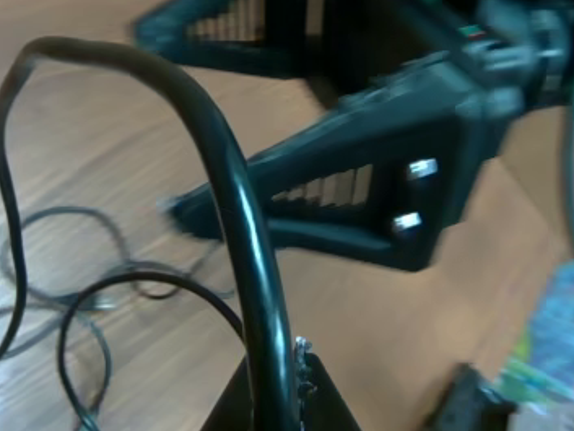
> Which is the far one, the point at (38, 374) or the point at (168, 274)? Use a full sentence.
Of the point at (38, 374) and the point at (168, 274), the one sitting further away is the point at (168, 274).
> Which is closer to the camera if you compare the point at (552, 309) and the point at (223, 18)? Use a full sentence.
Looking at the point at (552, 309) and the point at (223, 18), what sits nearer the lens is the point at (223, 18).
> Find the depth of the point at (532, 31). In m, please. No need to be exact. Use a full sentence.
The picture puts the point at (532, 31) at a depth of 0.18 m.
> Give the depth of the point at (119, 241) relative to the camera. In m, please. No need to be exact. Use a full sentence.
In this image, the depth of the point at (119, 241) is roughly 0.55 m.
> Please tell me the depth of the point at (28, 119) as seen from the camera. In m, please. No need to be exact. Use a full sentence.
Measured from the camera, the point at (28, 119) is 0.55 m away.
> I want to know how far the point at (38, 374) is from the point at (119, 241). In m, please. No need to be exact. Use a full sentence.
The point at (119, 241) lies at a distance from the point at (38, 374) of about 0.15 m.
